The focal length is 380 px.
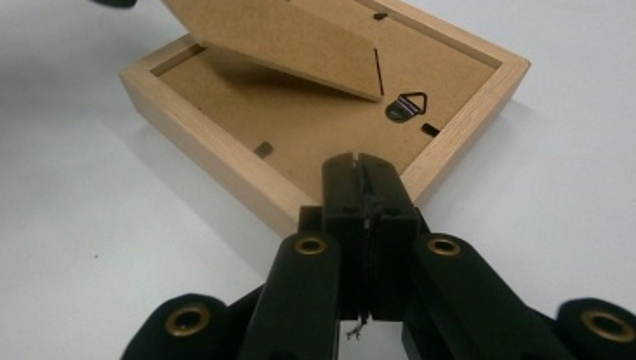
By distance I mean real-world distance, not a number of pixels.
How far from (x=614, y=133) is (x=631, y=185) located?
1.17 inches

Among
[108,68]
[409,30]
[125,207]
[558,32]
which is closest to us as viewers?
[125,207]

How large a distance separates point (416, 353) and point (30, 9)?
276mm

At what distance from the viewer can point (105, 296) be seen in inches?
5.00

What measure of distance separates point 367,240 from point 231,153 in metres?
0.066

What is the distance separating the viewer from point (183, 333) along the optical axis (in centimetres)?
5.6

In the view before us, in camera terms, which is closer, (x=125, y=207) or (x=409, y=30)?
(x=125, y=207)

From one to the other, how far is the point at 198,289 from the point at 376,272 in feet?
0.250

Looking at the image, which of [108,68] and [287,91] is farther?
[108,68]

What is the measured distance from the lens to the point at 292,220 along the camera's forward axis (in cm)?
11.1

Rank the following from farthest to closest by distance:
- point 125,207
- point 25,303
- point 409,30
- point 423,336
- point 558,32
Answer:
point 558,32 > point 409,30 > point 125,207 > point 25,303 > point 423,336

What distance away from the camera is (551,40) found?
0.696 feet

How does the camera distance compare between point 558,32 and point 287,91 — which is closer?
point 287,91

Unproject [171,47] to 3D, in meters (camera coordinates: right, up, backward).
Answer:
(-0.061, 0.055, -0.154)

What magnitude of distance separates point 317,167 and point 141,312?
75mm

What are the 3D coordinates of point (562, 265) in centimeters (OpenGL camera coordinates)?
(8.8, -3.1, -13.6)

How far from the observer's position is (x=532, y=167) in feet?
0.527

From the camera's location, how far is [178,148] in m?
0.163

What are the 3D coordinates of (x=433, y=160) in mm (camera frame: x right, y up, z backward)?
(38, 6, -123)

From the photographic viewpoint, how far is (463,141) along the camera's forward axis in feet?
0.428

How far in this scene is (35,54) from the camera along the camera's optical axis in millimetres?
196

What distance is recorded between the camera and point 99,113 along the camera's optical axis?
17.4 centimetres

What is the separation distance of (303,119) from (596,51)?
18.2cm
